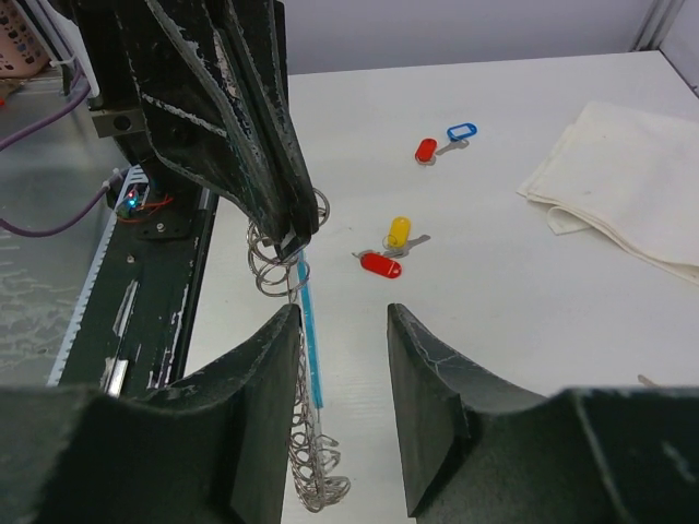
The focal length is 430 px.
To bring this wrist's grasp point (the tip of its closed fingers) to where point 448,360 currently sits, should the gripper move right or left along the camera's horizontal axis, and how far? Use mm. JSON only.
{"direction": "right", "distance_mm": 24}

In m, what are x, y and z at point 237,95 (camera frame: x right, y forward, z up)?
(-0.032, 0.122, 0.048)

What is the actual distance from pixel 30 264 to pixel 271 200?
54.8 centimetres

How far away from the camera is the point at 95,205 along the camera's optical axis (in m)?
0.576

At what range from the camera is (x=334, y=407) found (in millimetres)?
406

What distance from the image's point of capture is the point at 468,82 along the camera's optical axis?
684mm

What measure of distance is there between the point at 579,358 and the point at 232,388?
16.82 inches

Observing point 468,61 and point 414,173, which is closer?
point 414,173

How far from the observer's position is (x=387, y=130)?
2.065ft

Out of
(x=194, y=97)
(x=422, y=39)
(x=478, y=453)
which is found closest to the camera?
(x=478, y=453)

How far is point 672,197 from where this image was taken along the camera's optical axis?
510 millimetres

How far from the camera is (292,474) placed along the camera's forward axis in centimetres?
37.2

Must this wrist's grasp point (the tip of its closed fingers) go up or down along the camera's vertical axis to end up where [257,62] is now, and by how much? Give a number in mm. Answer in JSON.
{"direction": "up", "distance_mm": 77}

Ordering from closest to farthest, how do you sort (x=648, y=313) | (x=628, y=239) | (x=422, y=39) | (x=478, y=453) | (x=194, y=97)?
(x=478, y=453), (x=194, y=97), (x=648, y=313), (x=628, y=239), (x=422, y=39)

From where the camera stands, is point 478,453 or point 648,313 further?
point 648,313

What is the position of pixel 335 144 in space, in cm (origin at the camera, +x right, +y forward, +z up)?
(-2.0, 62.0, 17.3)

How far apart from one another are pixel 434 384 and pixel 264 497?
0.041 metres

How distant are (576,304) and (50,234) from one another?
25.26 inches

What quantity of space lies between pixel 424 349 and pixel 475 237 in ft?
1.420

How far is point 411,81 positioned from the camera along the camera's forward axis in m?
0.696

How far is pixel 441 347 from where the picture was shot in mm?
103

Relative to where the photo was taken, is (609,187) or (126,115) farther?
(609,187)

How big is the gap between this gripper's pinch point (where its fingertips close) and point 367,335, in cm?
30.3

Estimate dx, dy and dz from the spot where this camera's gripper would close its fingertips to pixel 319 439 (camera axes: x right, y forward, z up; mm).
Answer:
(-25, 239, -144)

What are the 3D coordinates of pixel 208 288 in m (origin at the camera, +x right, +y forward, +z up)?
(-0.163, 0.491, -0.029)

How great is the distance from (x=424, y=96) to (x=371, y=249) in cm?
30.8

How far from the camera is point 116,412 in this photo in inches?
1.40
